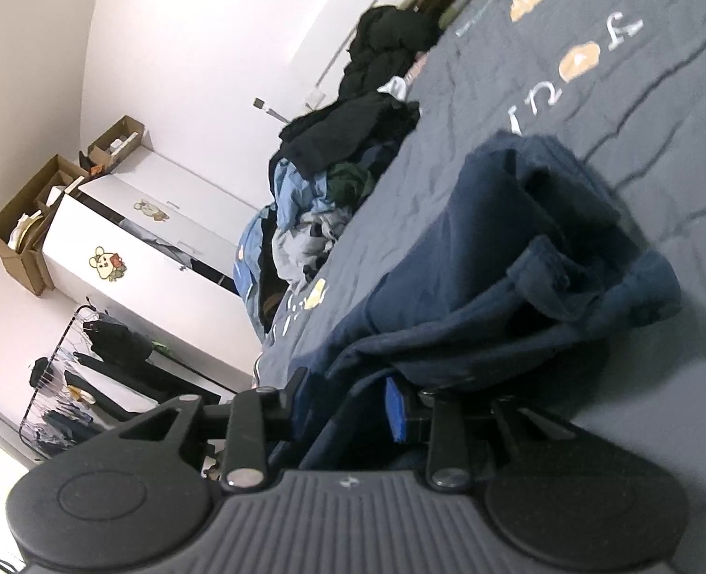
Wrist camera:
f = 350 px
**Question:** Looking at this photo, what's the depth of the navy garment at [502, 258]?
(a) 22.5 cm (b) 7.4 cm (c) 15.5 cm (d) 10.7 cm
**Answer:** d

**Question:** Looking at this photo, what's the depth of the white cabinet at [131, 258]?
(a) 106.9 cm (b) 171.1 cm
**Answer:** b

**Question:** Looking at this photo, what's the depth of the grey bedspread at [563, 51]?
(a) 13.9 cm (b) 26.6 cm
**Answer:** b

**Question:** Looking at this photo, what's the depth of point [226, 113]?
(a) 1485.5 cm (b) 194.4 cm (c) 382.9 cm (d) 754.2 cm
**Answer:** b

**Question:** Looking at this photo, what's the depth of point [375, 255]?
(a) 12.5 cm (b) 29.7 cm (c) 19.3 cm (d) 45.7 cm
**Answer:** d

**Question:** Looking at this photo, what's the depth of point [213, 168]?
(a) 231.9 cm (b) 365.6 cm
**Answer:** a

